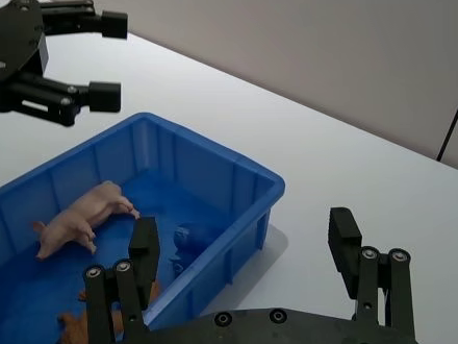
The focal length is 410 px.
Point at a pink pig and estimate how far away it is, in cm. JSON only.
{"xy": [74, 224], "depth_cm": 35.4}
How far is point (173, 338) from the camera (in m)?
0.110
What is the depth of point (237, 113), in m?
0.570
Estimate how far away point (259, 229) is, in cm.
35.6
